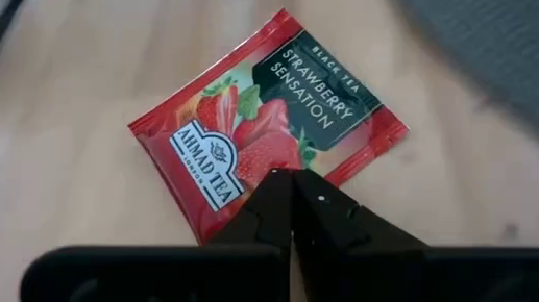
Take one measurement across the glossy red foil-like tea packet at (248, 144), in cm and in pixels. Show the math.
Physical size ≈ 7.3 cm
Endpoints: (175, 200), (347, 70)
Size in pixels = √((347 − 175)² + (200 − 70)²) = 216 px
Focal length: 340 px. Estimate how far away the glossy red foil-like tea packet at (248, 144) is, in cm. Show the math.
Distance = focal length × physical size ÷ size in pixels = 340 × 7.3 ÷ 216 = 11.5 cm
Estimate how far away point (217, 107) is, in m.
0.123
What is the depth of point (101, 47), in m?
0.175
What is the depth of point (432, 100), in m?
0.112
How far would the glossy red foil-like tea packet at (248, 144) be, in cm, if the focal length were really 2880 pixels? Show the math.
Distance = focal length × physical size ÷ size in pixels = 2880 × 7.3 ÷ 216 = 97.3 cm
